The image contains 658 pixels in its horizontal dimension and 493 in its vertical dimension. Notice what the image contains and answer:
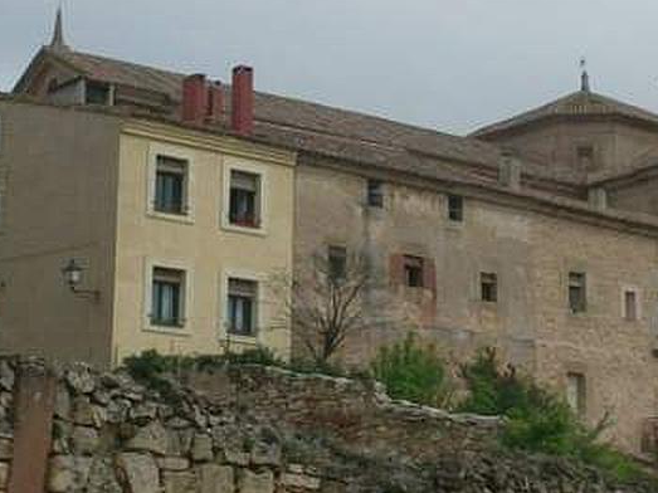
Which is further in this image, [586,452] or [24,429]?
[586,452]

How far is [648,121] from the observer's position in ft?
193

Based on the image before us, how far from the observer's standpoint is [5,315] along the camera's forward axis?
39675 millimetres

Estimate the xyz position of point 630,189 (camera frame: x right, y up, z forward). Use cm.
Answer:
(930, 176, 5495)

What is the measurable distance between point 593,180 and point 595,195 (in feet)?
3.16

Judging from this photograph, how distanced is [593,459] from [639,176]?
29.6 metres

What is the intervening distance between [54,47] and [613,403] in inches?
704

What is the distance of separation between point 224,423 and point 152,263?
2725 cm

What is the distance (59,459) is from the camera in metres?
10.2

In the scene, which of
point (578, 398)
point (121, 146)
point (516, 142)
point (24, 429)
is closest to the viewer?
point (24, 429)

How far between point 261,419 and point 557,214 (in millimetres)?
35946

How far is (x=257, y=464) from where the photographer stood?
453 inches

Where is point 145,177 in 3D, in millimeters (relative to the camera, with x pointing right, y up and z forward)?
(-3928, 1469, 38528)

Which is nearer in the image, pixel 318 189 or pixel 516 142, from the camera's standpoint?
pixel 318 189

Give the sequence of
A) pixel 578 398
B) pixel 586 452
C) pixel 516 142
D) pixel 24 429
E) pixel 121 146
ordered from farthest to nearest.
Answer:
pixel 516 142 → pixel 578 398 → pixel 121 146 → pixel 586 452 → pixel 24 429

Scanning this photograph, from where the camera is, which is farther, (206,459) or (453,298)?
(453,298)

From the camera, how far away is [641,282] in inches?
1934

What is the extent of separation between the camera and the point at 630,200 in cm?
5489

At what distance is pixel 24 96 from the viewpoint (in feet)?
137

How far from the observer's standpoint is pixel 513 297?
150 feet

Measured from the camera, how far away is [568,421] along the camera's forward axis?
34.2m

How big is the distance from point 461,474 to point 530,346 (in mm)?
32699

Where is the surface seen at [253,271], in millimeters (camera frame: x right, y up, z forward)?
(-1684, -547, 40172)
